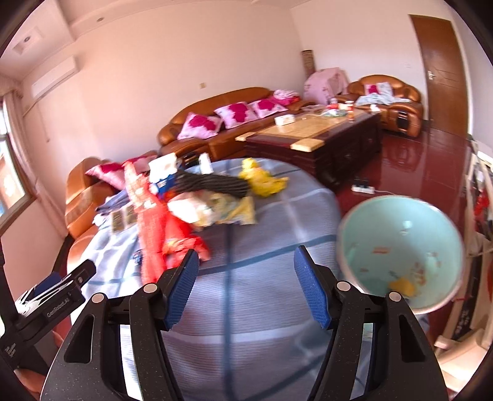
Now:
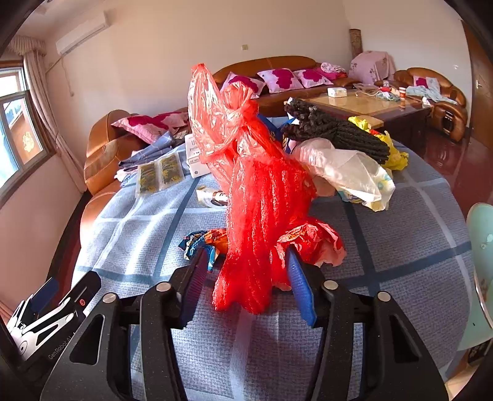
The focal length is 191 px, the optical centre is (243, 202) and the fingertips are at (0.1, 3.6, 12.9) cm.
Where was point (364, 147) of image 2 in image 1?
[226, 188]
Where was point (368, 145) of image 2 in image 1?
[226, 186]
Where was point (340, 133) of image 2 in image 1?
[204, 184]
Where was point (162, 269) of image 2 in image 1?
[125, 273]
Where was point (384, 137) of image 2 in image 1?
[259, 172]
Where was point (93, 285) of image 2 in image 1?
[90, 269]
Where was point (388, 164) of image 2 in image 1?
[260, 191]
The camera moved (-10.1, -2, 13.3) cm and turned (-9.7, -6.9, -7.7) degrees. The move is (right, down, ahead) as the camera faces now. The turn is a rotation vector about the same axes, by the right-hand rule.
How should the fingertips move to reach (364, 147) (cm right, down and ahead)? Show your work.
Match in image 1: (226, 188)
Lens distortion: too large to triangulate
Depth ~ 14.6 cm
Right of the camera ~ 11.2 cm
Down from the camera ~ -5.1 cm
From the fingertips = (right, down, depth) - fingertips = (11.2, -5.1, 14.6) - (0.1, 3.6, 12.9) = (11.1, -8.7, 1.7) cm
Between the fingers? no
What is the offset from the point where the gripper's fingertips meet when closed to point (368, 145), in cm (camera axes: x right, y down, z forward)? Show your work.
Match in image 1: (226, 186)
Lens distortion: too large to triangulate
Depth ~ 14.6 cm
Right of the camera ~ 11.8 cm
Down from the camera ~ -5.4 cm
From the fingertips = (right, down, depth) - fingertips = (11.8, -5.4, 14.6) - (0.1, 3.6, 12.9) = (11.7, -9.0, 1.7) cm
Between the fingers? no
